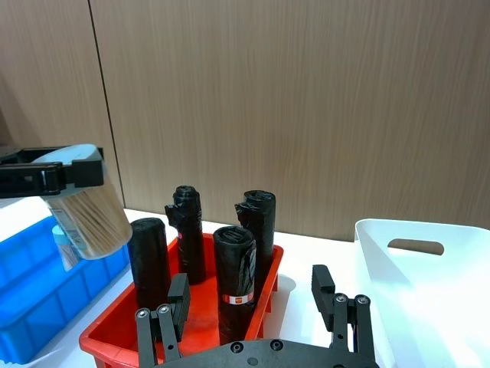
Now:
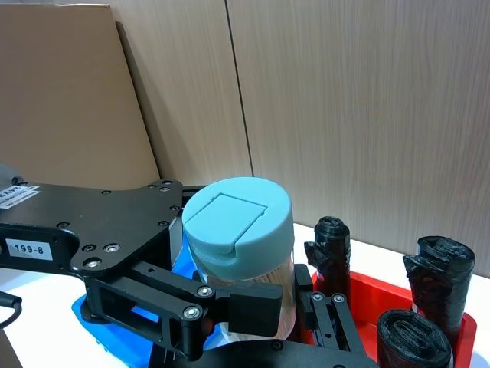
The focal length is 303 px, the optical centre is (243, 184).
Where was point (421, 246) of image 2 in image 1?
[246, 196]
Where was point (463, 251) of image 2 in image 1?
[269, 195]
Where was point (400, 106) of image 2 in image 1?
[236, 110]
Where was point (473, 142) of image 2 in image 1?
[282, 137]
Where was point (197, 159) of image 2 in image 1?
hidden
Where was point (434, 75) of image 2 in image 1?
[256, 89]
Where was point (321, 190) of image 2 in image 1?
[182, 181]
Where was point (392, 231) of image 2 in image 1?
hidden
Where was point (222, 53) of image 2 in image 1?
[87, 55]
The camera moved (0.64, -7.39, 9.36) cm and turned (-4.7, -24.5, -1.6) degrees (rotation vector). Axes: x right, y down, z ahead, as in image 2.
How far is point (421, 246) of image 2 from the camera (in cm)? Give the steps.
Same point in image 1: (246, 196)
Lens distortion: small
With the camera's turn undone = (246, 196) rotated by (4.7, 24.5, 1.6) degrees = (385, 173)
Shift in y = 173 - 246 = -73 px
Pixels from centre = 173 - 184 = -11 px
Depth = (focal length × move down - pixels from centre × move ahead) / shift = (303 × (-7.39) - (-11) × 9.36) / (-73) = (-2239.17 - (-102.96)) / (-73) = -2136.21 / (-73) = 29.3 cm
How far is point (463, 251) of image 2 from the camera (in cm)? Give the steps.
Same point in image 1: (269, 195)
Lens distortion: small
With the camera's turn undone = (269, 195) rotated by (4.7, 24.5, 1.6) degrees = (414, 172)
Shift in y = 172 - 251 = -79 px
Pixels from centre = 172 - 184 = -12 px
Depth = (focal length × move down - pixels from centre × move ahead) / shift = (303 × (-7.39) - (-12) × 9.36) / (-79) = (-2239.17 - (-112.32)) / (-79) = -2126.85 / (-79) = 26.9 cm
